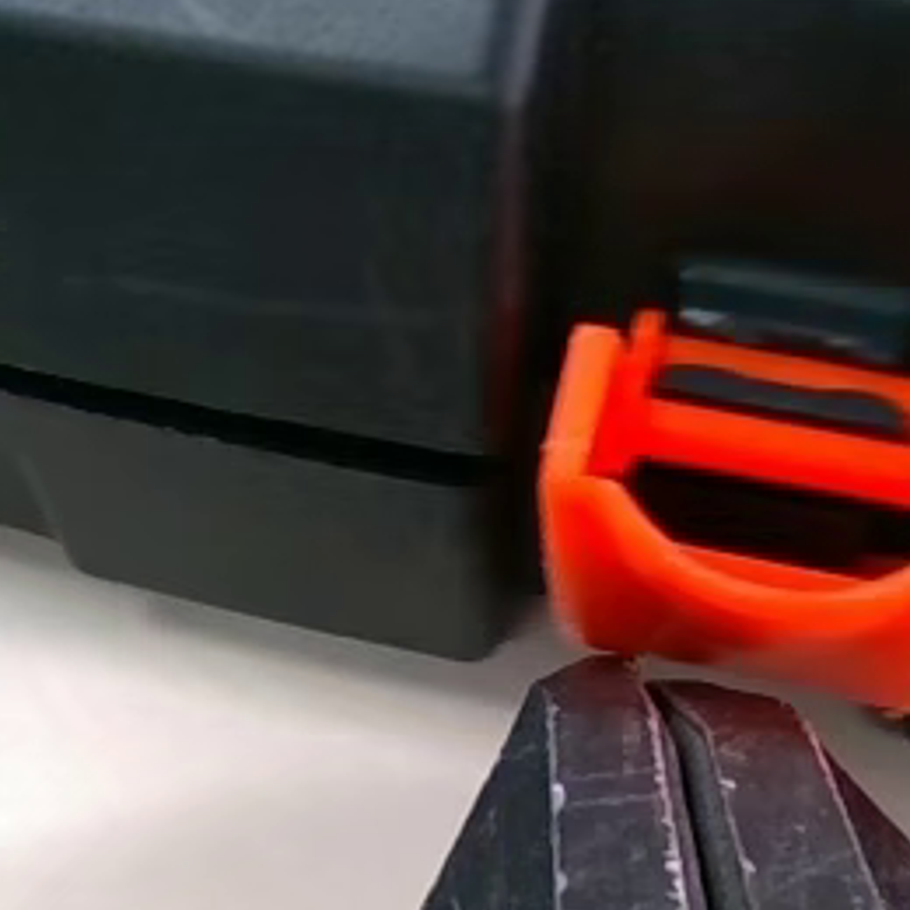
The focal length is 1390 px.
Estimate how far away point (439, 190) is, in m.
0.077
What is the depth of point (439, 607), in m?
0.113
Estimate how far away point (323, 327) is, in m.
0.086
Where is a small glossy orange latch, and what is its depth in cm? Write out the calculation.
Pixel: (712, 442)
Opposite edges: (759, 671), (815, 358)
Size in pixels = √((815 - 759)² + (671 - 358)²) = 318 px
Physical size ≈ 2.0 cm
Depth = focal length · physical size / size in pixels = 1390 · 2.0 / 318 = 8.7 cm
